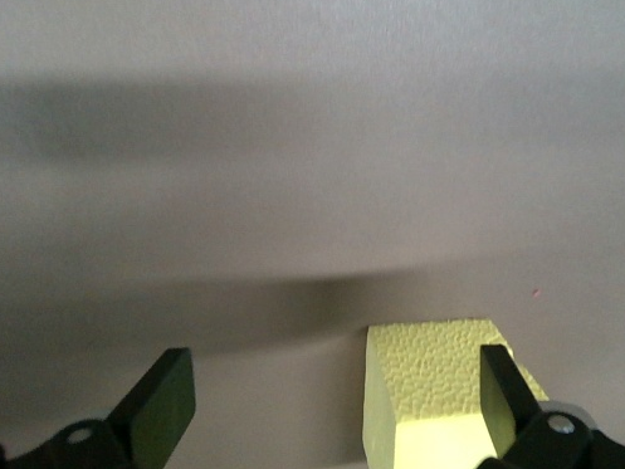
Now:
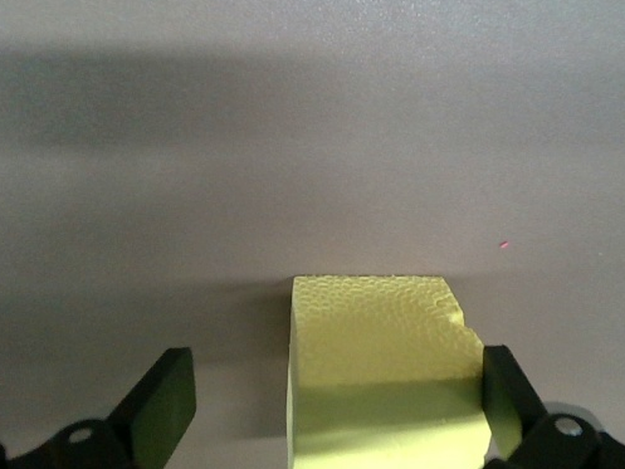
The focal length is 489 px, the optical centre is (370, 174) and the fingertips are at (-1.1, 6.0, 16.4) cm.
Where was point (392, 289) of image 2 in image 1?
[451, 333]
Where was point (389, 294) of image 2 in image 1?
[449, 338]
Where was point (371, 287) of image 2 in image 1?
[433, 332]
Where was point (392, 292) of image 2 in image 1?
[452, 336]
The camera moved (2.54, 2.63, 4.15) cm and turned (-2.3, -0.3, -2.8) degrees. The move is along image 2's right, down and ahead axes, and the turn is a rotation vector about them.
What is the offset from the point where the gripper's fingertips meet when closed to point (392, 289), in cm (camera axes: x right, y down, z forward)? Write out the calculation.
In image 1: (451, 333)
Lens distortion: small
Corrected for the turn = (451, 333) rotated by (2.3, 0.3, 2.8) degrees = (445, 315)
Parallax in x = 445 - 392 = 53 px
Pixels from centre = 445 - 370 = 75 px
Depth = (focal length * move right - pixels from centre * move ahead) / parallax = (489 * 2.54 - 75 * 4.15) / 53 = (1242.06 - 311.25) / 53 = 930.81 / 53 = 17.6 cm
Right of the camera = (x - centre x) * depth / focal length = (392 - 370) * 17.6 / 489 = 0.8 cm
Down from the camera = (y - centre y) * depth / focal length = (289 - 174) * 17.6 / 489 = 4.1 cm
From the fingertips = (right, down, depth) - fingertips = (0.8, 4.1, 17.6) - (-1.1, 6.0, 16.4) = (1.9, -1.9, 1.2) cm
If I closed now, would that point be between the fingertips? maybe
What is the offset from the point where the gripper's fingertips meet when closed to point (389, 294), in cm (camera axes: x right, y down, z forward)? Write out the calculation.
In image 1: (449, 338)
Lens distortion: small
Corrected for the turn = (449, 338) rotated by (2.3, 0.3, 2.8) degrees = (443, 320)
Parallax in x = 443 - 389 = 54 px
Pixels from centre = 443 - 370 = 73 px
Depth = (focal length * move right - pixels from centre * move ahead) / parallax = (489 * 2.54 - 73 * 4.15) / 54 = (1242.06 - 302.95) / 54 = 939.11 / 54 = 17.4 cm
Right of the camera = (x - centre x) * depth / focal length = (389 - 370) * 17.4 / 489 = 0.7 cm
Down from the camera = (y - centre y) * depth / focal length = (294 - 174) * 17.4 / 489 = 4.3 cm
From the fingertips = (right, down, depth) - fingertips = (0.7, 4.3, 17.4) - (-1.1, 6.0, 16.4) = (1.8, -1.7, 1.0) cm
If I closed now, would that point be between the fingertips? maybe
